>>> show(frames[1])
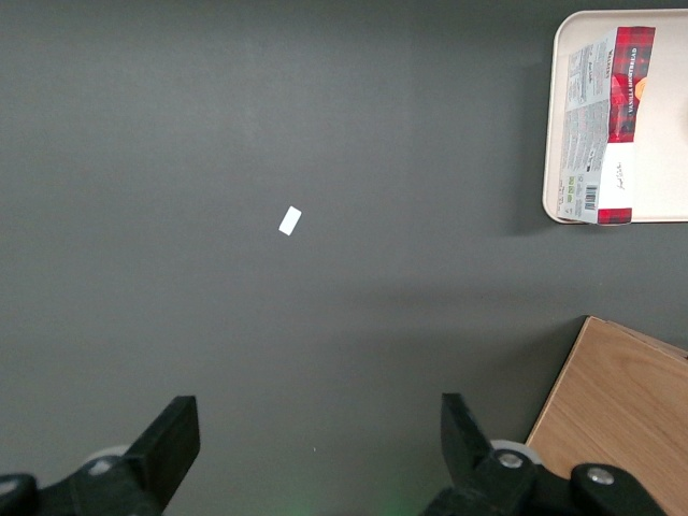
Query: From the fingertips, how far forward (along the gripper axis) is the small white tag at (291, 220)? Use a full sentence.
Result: The approach-axis offset between the TCP and the small white tag at (291, 220) is 0.425 m.
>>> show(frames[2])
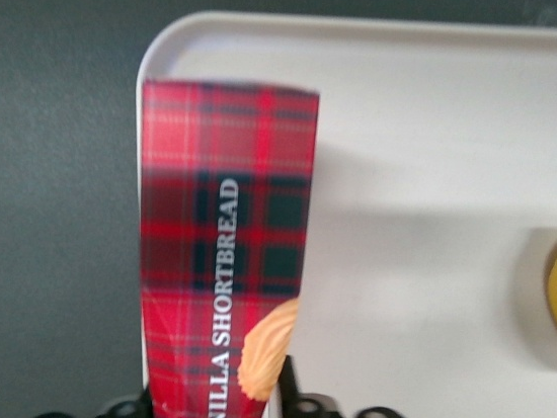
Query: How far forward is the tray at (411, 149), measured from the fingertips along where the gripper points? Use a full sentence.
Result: Ignoring sideways offset, the tray at (411, 149) is ahead of the fingertips along the gripper's axis by 0.050 m.
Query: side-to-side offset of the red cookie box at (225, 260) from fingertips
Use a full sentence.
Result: The side-to-side move that centers the gripper on the red cookie box at (225, 260) is 0.005 m to the right.
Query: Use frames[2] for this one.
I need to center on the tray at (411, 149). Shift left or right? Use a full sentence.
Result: To center on the tray at (411, 149), the arm must translate right.
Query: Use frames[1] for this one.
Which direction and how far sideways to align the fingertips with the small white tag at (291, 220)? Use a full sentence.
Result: The lateral move that lines the hand up with the small white tag at (291, 220) is 0.063 m to the left.
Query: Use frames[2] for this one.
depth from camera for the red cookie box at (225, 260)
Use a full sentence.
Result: The red cookie box at (225, 260) has a depth from the camera of 0.095 m.
